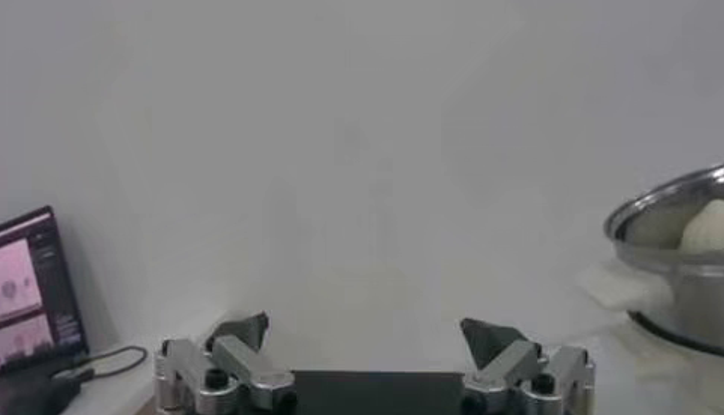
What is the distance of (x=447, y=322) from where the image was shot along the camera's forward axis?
74.9 cm

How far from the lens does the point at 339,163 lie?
2.422 ft

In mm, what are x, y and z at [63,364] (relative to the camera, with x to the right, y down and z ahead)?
(-464, 244, 752)

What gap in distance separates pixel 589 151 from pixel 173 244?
643 millimetres

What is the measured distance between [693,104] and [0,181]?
42.40 inches

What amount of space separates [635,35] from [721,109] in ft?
0.479

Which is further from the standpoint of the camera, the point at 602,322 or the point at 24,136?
the point at 24,136

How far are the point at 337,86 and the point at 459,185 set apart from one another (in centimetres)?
22.8

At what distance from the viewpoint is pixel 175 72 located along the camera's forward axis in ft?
2.485

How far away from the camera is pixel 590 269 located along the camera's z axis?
42.7cm

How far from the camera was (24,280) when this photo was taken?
2.635ft

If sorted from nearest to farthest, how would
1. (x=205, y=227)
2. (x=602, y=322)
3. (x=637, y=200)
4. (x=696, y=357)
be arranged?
(x=696, y=357)
(x=637, y=200)
(x=602, y=322)
(x=205, y=227)

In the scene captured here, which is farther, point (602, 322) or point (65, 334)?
point (65, 334)

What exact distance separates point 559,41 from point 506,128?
13.3 cm

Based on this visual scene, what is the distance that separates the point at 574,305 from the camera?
719 mm

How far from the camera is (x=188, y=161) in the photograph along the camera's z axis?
773mm

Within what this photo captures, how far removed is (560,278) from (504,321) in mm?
100

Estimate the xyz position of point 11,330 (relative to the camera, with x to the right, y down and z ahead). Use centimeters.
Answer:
(-59.0, 20.6, 80.7)

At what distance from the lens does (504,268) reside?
0.726 m

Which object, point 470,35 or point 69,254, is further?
point 69,254

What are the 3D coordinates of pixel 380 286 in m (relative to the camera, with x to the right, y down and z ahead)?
(0.027, 0.120, 0.756)

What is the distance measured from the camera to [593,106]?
26.59 inches

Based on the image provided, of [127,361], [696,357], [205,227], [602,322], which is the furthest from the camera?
[205,227]
